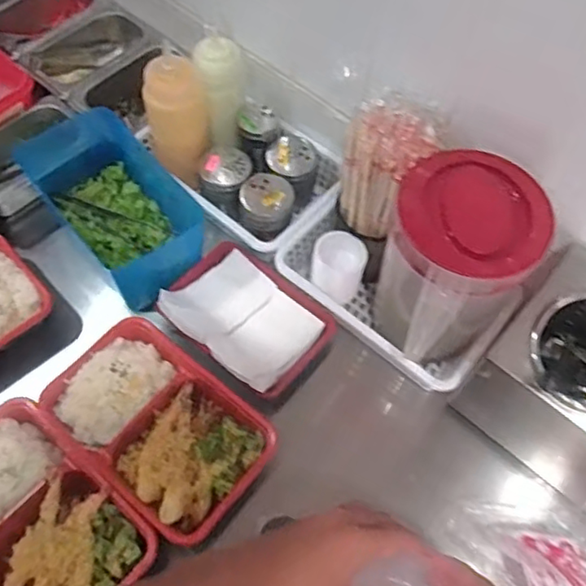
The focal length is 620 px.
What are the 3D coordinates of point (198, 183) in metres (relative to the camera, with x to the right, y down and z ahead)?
(-0.118, -0.137, 0.768)

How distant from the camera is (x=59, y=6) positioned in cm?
90.5

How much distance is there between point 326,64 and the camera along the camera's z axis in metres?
0.689

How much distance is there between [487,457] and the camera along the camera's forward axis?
27.57 inches

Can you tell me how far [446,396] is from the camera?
2.243 ft

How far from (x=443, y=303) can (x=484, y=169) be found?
5.17 inches

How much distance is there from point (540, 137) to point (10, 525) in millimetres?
594

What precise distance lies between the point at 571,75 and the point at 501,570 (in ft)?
1.465

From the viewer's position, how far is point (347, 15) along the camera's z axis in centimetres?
63.6

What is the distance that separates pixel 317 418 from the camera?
34.73 inches

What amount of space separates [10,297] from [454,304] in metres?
0.471

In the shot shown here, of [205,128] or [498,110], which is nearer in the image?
[498,110]

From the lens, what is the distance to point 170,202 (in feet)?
2.408

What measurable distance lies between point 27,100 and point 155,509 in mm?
542

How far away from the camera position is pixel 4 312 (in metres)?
0.665

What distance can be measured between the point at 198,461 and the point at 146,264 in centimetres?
21.1

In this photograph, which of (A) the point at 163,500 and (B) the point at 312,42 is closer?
(A) the point at 163,500

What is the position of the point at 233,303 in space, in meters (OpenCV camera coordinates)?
(-0.068, 0.012, 0.710)

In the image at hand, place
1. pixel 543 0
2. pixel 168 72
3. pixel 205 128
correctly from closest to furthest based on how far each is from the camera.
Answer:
pixel 543 0
pixel 168 72
pixel 205 128

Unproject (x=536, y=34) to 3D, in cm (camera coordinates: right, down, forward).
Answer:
(19.6, -20.7, 49.4)

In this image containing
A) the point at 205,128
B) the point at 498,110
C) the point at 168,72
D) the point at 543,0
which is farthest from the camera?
the point at 205,128

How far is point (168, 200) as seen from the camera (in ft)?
2.420

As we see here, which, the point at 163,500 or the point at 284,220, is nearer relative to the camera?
the point at 163,500
